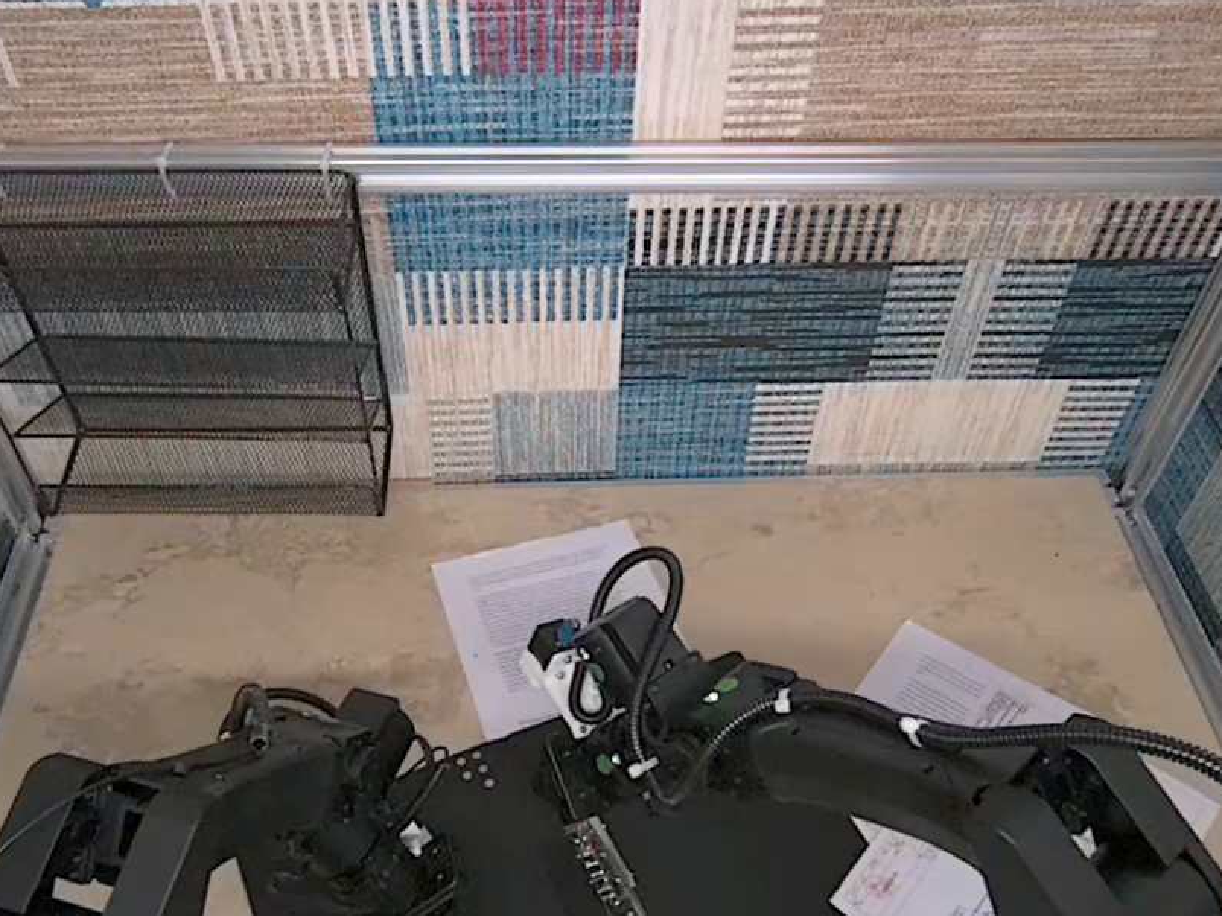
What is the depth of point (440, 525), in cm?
121.1
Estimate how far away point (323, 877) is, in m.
0.806
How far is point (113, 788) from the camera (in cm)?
55.7
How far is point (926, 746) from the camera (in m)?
0.594
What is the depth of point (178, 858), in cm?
51.5
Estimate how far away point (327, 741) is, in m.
0.709
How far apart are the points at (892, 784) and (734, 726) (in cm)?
11.0
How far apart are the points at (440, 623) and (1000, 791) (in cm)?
67.0
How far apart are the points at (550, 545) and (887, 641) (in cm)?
35.0
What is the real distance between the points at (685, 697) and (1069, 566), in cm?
59.4
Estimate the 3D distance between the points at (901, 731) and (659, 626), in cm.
20.9
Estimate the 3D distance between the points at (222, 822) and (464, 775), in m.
0.484
